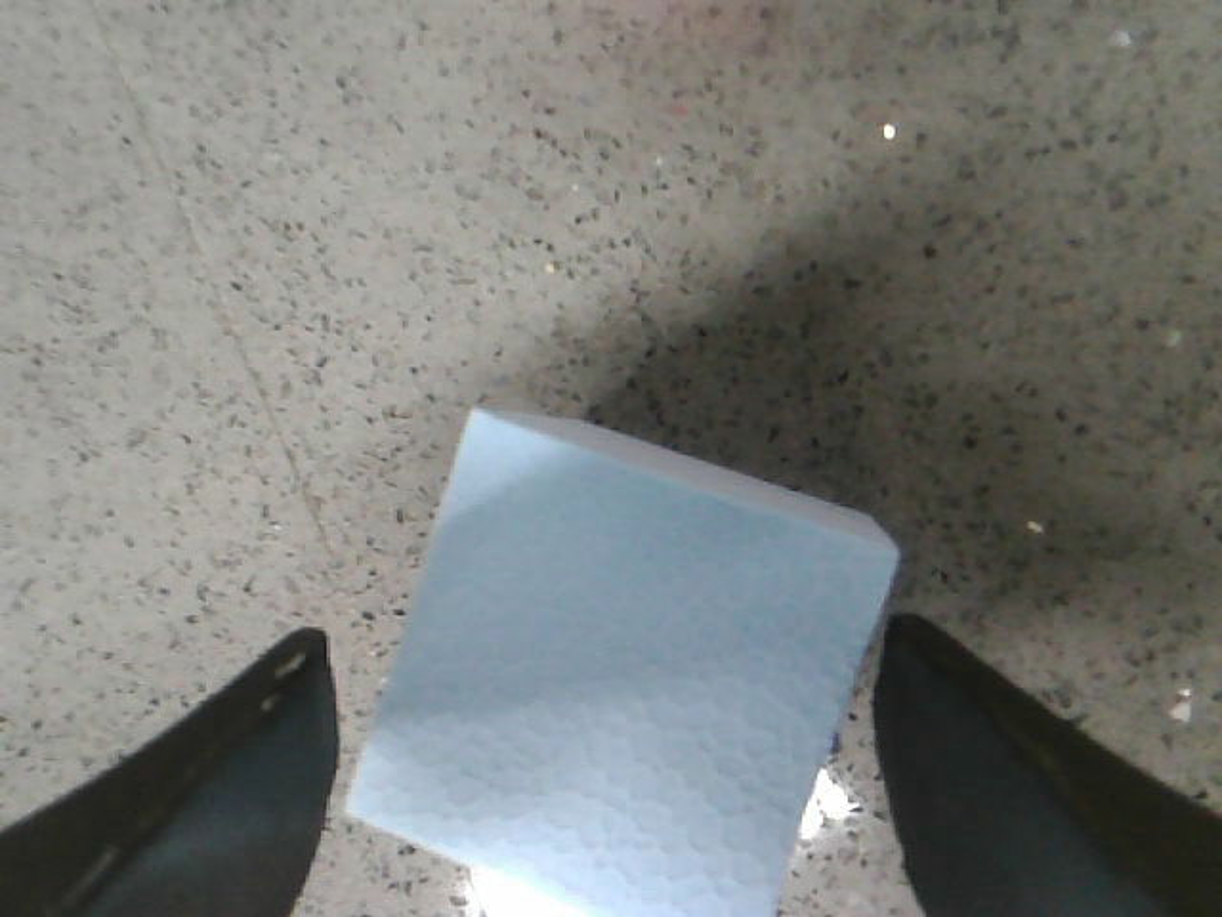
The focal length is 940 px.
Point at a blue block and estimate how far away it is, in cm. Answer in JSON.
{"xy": [642, 619], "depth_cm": 12.3}
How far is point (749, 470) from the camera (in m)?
0.181
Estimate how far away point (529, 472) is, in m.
0.128
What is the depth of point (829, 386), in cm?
17.8
